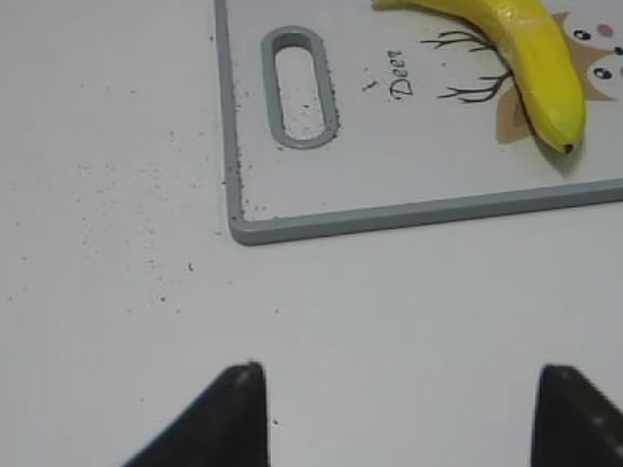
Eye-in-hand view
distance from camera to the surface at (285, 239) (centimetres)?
It's about 41.9 cm away.
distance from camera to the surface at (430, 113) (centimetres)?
It's about 46.2 cm away.
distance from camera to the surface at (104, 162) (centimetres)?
It's about 46.4 cm away.
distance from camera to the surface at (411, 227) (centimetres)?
It's about 41.9 cm away.
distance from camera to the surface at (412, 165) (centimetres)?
It's about 43.8 cm away.
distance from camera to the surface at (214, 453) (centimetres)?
It's about 9.2 cm away.
